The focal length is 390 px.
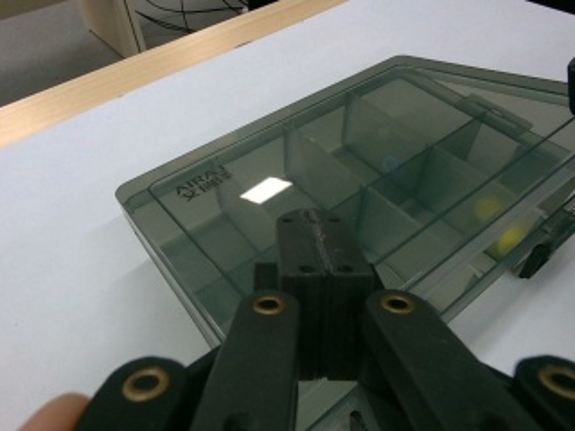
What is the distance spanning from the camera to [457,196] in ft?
0.669

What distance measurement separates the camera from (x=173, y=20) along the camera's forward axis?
74.46 inches

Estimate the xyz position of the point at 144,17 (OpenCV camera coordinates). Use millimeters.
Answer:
(-713, -990, 1916)

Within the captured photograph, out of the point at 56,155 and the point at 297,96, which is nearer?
the point at 56,155

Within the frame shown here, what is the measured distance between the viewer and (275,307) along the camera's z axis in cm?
7.1

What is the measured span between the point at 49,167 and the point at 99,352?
0.149 m

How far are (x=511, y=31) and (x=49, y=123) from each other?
43.8 centimetres

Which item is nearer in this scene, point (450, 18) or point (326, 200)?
point (326, 200)

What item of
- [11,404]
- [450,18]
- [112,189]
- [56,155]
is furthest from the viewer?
[450,18]

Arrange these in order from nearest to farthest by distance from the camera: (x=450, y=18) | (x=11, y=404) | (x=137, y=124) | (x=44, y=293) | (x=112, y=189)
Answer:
(x=11, y=404) < (x=44, y=293) < (x=112, y=189) < (x=137, y=124) < (x=450, y=18)

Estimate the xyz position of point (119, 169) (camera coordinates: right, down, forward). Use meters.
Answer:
(-0.114, -0.031, 0.261)

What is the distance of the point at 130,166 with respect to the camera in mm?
263

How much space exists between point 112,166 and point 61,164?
1.45 inches

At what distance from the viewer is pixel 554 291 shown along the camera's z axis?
0.659ft

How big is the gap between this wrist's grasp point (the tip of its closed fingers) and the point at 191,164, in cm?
10.7

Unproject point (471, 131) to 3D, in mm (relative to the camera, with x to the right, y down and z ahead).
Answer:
(104, -47, 224)

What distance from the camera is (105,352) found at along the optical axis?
18.1 cm

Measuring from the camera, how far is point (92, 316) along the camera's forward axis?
0.630 feet

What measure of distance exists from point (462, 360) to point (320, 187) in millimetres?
163

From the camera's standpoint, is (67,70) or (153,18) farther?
(153,18)

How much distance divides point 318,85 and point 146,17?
196.1 cm

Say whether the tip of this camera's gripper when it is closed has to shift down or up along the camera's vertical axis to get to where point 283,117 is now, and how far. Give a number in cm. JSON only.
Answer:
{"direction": "up", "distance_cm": 6.4}

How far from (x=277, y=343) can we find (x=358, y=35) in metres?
0.379

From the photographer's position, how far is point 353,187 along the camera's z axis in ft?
0.636

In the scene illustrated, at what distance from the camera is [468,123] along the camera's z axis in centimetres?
22.4

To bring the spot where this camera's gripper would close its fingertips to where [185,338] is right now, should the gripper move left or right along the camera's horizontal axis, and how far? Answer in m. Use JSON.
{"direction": "left", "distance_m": 0.055}

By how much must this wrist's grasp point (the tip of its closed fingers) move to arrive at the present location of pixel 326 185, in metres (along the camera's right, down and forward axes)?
(0.014, -0.024, 0.098)
